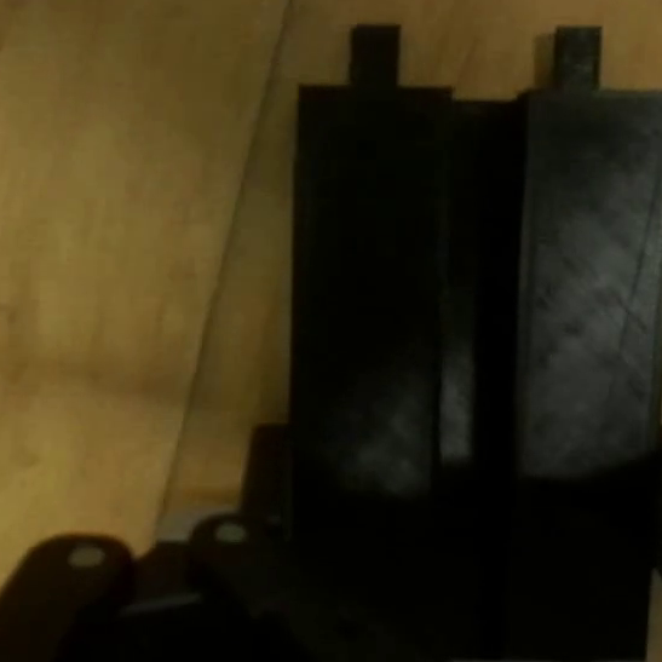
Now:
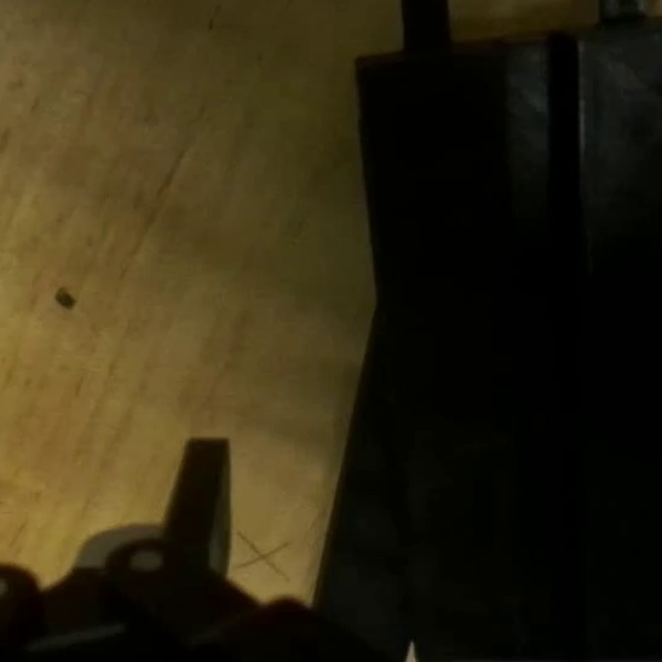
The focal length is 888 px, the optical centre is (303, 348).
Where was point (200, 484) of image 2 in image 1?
on the gripper
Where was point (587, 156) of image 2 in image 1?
moved
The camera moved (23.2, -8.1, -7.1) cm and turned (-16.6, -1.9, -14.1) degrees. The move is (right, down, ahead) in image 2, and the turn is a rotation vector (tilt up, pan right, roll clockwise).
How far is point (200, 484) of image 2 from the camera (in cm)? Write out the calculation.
In image 1: it moves with the camera, so can't triangulate
Depth by eye ~ 13.6 cm
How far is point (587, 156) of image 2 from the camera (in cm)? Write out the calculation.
In image 1: it moved, so can't triangulate
Depth by eye ~ 16.0 cm
